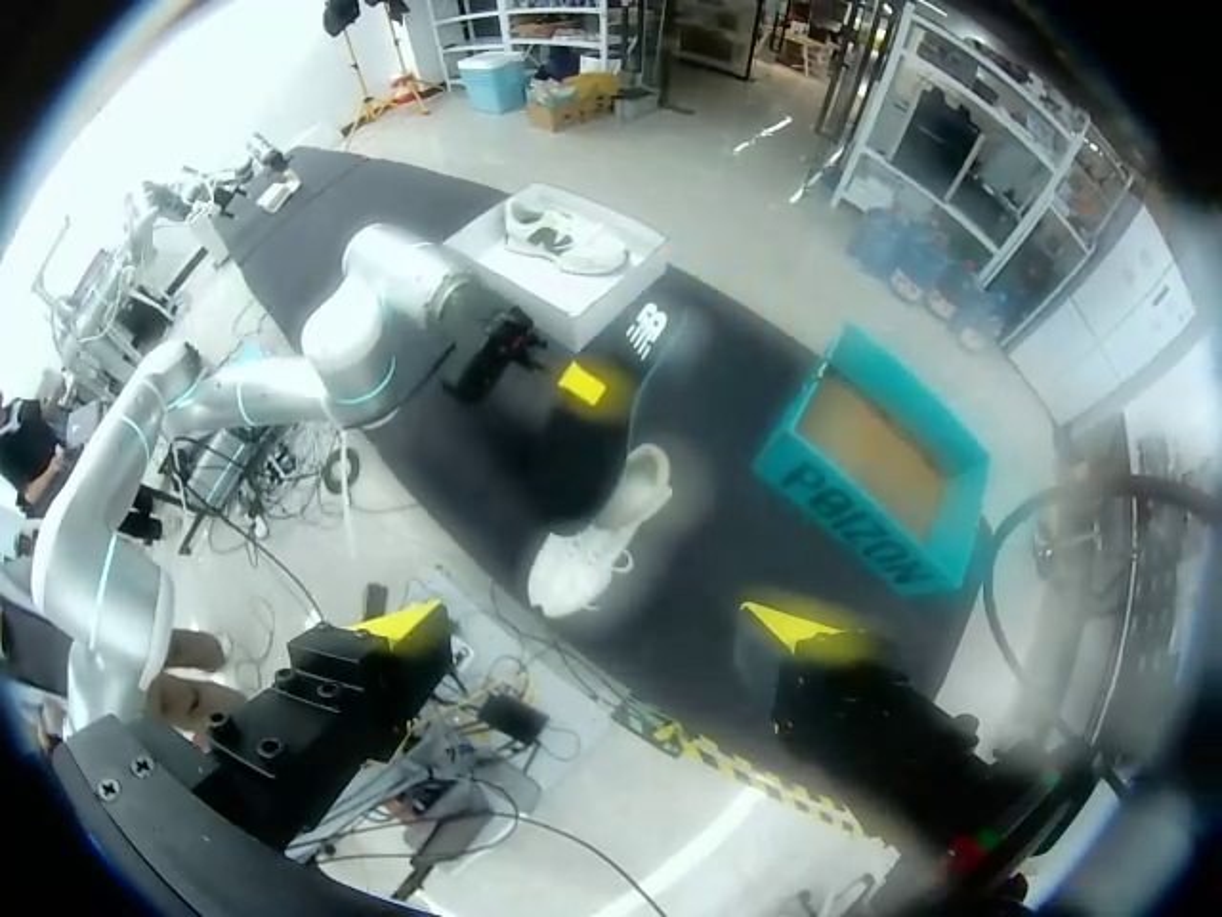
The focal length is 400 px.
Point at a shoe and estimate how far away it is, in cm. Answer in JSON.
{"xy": [575, 568], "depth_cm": 52.7}
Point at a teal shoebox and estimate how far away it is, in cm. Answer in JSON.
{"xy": [867, 453], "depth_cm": 64.9}
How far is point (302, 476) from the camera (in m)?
1.451
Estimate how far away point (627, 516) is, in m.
0.570
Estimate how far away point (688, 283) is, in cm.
78.2
